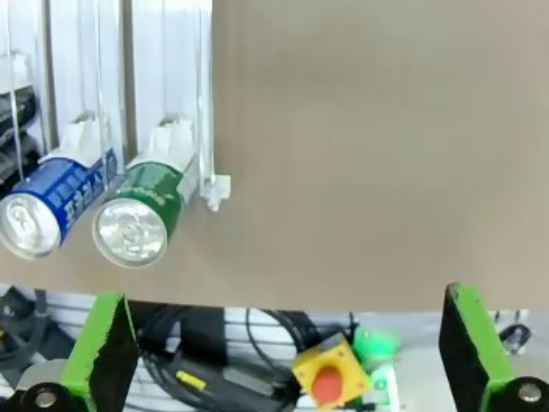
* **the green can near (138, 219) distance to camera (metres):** 0.356
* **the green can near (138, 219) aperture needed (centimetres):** 4.7
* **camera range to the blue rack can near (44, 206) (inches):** 14.0
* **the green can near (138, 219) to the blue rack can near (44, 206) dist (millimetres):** 68
